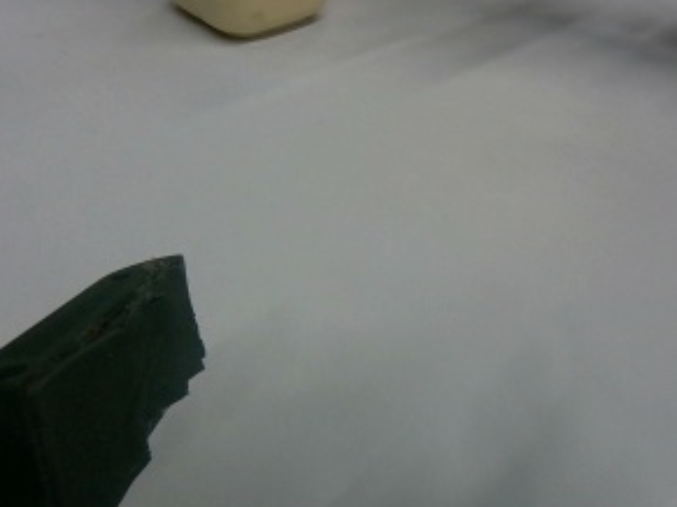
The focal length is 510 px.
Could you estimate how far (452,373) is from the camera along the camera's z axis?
0.530 ft

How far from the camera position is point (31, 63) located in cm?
27.6

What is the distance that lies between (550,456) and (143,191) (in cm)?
17.9

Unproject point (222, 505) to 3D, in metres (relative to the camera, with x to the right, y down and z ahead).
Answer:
(-0.030, 0.066, 0.134)

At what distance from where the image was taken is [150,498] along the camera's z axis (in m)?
0.14

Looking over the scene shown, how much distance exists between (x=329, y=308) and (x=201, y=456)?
62mm

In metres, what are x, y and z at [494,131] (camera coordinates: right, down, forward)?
(0.081, -0.064, 0.256)

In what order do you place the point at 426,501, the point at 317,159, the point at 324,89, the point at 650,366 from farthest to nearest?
the point at 324,89
the point at 317,159
the point at 650,366
the point at 426,501

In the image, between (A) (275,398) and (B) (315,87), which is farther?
(B) (315,87)

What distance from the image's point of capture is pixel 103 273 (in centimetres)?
18.4

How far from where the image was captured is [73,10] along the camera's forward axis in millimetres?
319

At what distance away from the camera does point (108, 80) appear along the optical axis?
0.27m

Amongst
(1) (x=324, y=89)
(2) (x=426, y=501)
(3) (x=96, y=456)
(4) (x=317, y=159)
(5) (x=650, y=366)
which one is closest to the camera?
(3) (x=96, y=456)

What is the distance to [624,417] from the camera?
15.2 cm

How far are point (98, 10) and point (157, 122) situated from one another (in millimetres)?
128

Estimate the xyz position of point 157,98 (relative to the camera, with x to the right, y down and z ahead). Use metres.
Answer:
(-0.088, -0.076, 0.260)

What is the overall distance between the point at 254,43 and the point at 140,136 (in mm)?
105

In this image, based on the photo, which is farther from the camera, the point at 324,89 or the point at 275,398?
the point at 324,89

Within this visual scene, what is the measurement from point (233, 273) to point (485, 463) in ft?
0.35

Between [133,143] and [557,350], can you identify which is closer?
[557,350]

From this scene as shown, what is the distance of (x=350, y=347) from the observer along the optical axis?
16.7 cm

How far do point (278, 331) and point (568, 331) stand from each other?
102 mm

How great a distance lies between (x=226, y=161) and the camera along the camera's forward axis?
22.9 cm
